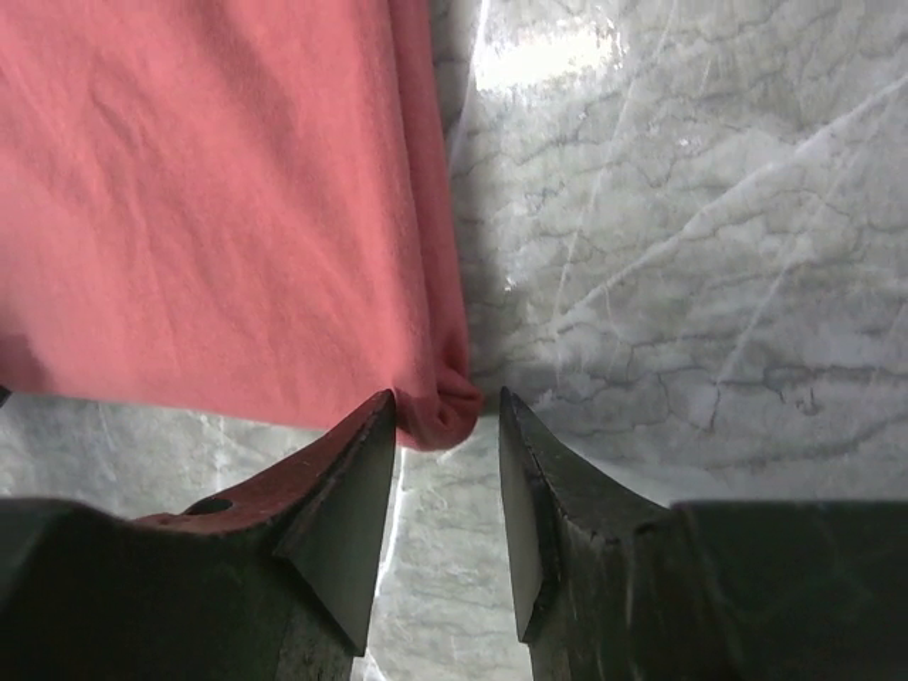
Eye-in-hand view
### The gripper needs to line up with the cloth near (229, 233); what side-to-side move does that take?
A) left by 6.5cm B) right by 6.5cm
A

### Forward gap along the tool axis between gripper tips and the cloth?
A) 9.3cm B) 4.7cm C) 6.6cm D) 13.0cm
B

